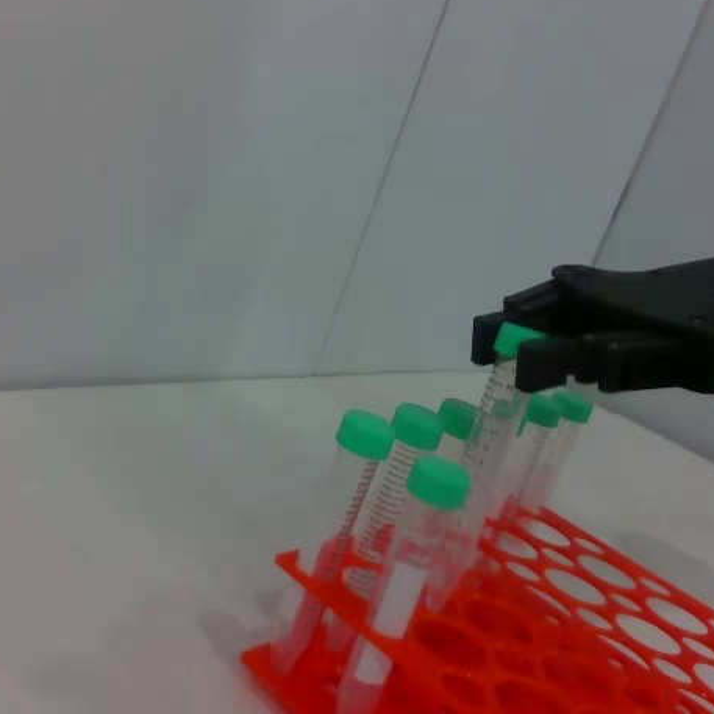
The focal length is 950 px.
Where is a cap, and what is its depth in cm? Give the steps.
Location: (436, 480)
Edge pixels: (411, 470), (467, 494)
Size in pixels = √((467 − 411)² + (494 − 470)²) = 61 px
Real size ≈ 2.1 cm
Depth = focal length × real size / size in pixels = 950 × 2.1 / 61 = 32.7 cm
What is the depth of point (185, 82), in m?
0.57
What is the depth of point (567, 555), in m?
0.47
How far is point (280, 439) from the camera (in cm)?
63.2
